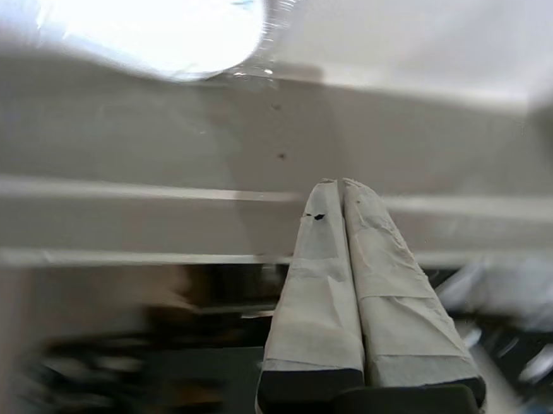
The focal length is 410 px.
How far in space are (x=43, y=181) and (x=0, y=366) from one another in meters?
0.20

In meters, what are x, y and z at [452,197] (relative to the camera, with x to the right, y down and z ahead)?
(0.189, -0.010, 0.429)

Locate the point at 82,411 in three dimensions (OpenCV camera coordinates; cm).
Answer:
(-18.4, 19.5, 39.8)

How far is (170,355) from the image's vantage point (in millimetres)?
432

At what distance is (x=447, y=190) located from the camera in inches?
17.00

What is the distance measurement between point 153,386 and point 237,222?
19.7cm

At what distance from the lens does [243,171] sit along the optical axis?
1.283ft

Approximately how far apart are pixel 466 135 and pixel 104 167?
0.39 m

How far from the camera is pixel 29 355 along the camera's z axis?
0.42 metres

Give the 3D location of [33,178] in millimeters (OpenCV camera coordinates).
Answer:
(-201, -24, 354)

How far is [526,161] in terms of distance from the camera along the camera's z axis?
47.6 centimetres

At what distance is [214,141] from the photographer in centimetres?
40.0

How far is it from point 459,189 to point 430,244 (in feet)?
0.28

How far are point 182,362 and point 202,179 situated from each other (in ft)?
0.65

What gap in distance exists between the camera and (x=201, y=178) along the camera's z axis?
1.247 feet

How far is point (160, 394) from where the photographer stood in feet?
1.37

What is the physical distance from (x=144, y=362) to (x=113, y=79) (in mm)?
285

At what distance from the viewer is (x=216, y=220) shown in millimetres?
364
